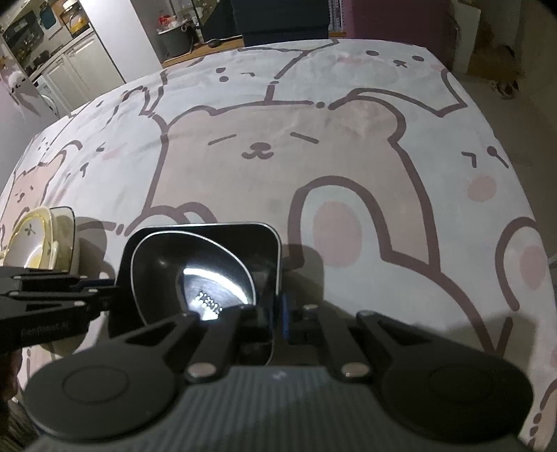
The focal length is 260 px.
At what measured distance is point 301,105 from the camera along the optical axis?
30.4 centimetres

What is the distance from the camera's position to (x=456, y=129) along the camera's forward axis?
0.821 ft

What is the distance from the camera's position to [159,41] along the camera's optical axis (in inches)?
59.71

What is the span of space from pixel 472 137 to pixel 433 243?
0.174 metres

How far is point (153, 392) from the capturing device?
0.145 ft

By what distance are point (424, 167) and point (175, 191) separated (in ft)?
0.891

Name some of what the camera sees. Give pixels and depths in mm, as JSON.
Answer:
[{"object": "steel bowl", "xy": [216, 278], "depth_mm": 186}, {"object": "square dish", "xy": [209, 228], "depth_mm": 177}]

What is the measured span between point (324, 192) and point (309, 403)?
21.1 centimetres

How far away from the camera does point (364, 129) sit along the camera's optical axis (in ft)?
0.882

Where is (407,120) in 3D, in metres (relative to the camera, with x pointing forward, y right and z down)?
(0.267, 0.158, -0.142)

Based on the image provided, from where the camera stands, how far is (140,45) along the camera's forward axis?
1.435 meters

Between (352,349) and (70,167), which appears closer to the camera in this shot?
(352,349)

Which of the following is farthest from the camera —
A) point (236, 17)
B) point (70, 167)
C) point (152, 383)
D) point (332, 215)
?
point (236, 17)

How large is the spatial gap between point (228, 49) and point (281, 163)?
192.9 centimetres

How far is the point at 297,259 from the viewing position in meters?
0.215

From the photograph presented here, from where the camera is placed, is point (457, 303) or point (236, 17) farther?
point (236, 17)

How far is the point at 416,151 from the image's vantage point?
0.244 m

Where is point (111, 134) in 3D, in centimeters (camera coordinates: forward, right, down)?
(37.0, -30.4, -18.5)
